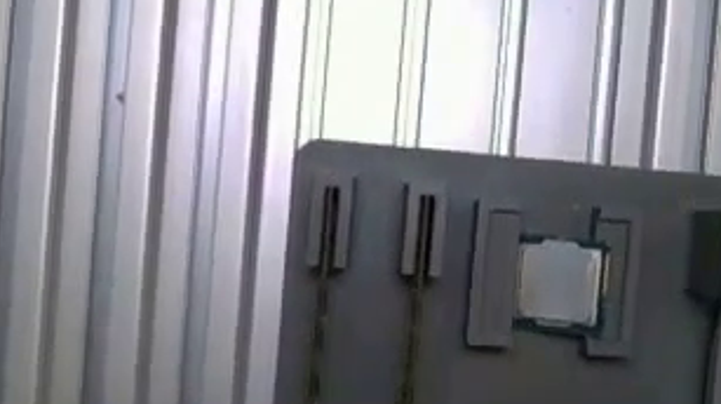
If the square processor chip at pixel (557, 283) and the ram swapped places, which way would the square processor chip at pixel (557, 283) have to move across the image, left or right? Answer: Left
Which way should a virtual pan shift the view, right or left, so that the square processor chip at pixel (557, 283) drifts toward the centre? Answer: Right
Treating the image as a 2D array with row 0 at the bottom, is the square processor chip at pixel (557, 283) in a higher-numbered row than the ram? Answer: Yes
